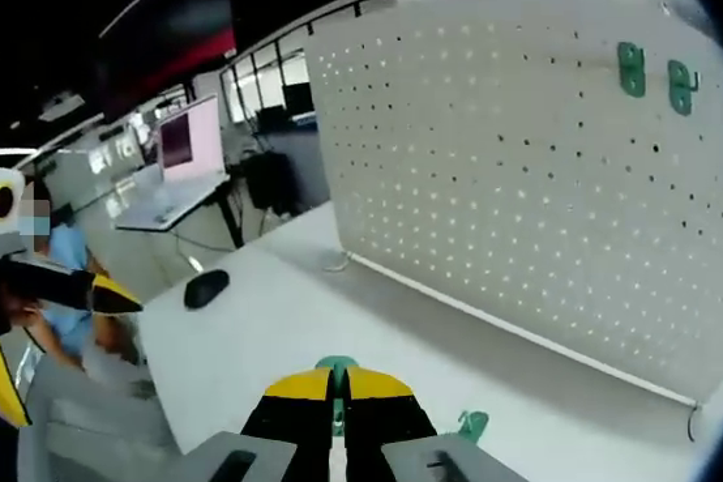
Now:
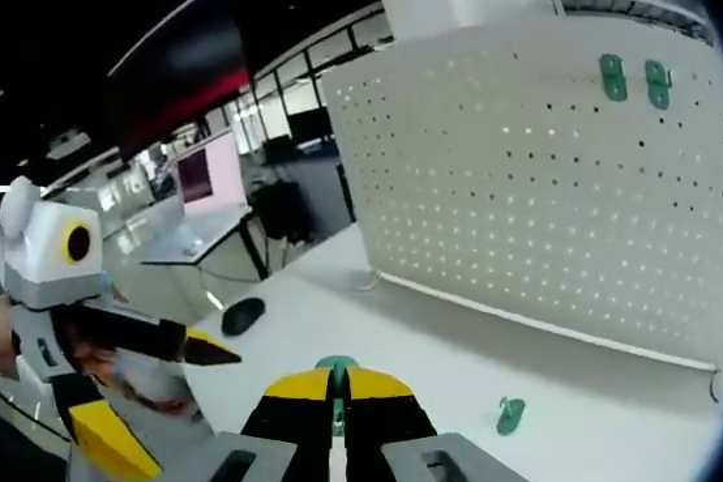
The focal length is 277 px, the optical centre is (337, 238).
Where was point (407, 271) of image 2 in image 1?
[379, 255]
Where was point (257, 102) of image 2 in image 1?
[256, 71]
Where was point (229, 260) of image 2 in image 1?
[207, 229]
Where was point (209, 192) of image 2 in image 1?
[189, 158]
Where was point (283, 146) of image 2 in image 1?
[277, 117]
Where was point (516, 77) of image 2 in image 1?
[516, 54]
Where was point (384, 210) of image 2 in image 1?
[358, 188]
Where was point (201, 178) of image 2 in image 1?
[182, 143]
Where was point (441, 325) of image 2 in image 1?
[409, 318]
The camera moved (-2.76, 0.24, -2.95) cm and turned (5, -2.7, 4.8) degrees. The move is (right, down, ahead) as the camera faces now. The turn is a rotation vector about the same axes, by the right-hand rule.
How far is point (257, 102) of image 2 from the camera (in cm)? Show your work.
In image 1: (256, 71)
Lens distortion: too large to triangulate
Depth ~ 534.0 cm
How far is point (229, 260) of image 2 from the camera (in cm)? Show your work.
In image 1: (207, 229)
Lens distortion: too large to triangulate
Depth ~ 276.3 cm
